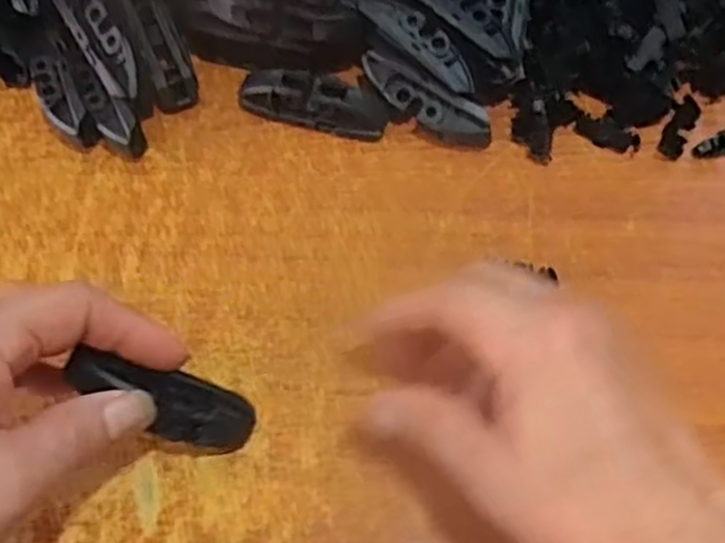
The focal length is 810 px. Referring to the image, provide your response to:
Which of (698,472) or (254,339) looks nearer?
(698,472)

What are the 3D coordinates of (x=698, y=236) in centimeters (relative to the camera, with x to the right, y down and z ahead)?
(15.1, -1.6, 35.9)

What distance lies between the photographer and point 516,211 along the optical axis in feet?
1.216

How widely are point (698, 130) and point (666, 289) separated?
3.60 inches

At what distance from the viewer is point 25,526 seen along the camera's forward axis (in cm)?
31.3

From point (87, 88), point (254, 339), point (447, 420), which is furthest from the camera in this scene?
point (87, 88)

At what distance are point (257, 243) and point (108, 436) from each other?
0.388 ft

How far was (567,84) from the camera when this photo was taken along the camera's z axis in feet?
1.313

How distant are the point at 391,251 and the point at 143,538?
0.513 ft

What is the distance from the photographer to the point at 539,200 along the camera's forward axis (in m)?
0.373

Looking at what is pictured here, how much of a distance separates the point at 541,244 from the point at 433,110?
0.267 ft

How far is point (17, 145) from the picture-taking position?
0.398 meters

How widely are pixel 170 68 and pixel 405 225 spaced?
0.143m

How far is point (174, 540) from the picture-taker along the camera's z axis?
1.019 ft

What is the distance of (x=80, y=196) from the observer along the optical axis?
38.4 centimetres

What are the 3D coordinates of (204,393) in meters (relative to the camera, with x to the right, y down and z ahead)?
(-0.060, 0.046, 0.310)

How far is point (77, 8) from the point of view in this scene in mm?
389

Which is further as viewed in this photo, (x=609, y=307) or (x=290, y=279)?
(x=290, y=279)

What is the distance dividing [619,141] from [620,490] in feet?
0.676

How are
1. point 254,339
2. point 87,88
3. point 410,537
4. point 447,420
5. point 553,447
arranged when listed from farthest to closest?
point 87,88 → point 254,339 → point 410,537 → point 447,420 → point 553,447

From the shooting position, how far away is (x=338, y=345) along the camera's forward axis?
1.130 ft

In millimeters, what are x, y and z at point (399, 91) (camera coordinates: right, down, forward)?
(18, -86, 384)
